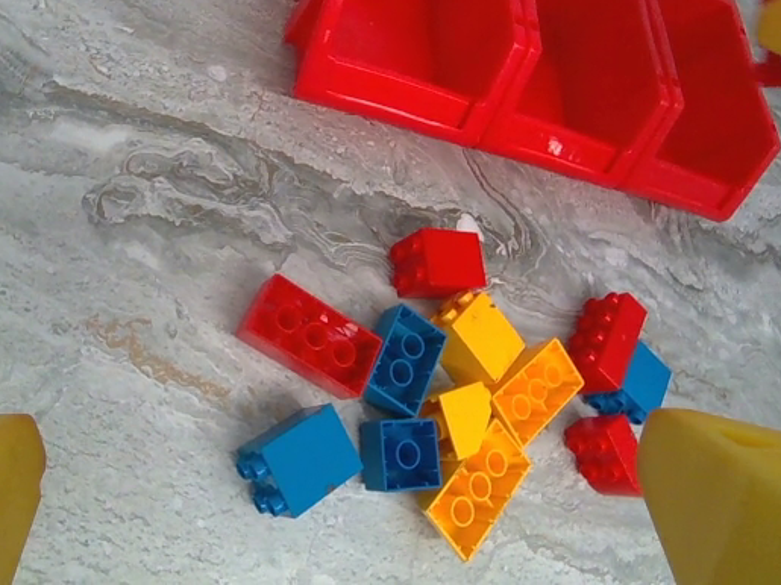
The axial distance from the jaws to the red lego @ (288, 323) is 165 mm.
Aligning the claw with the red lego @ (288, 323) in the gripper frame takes 22 mm to the left and 94 mm down.
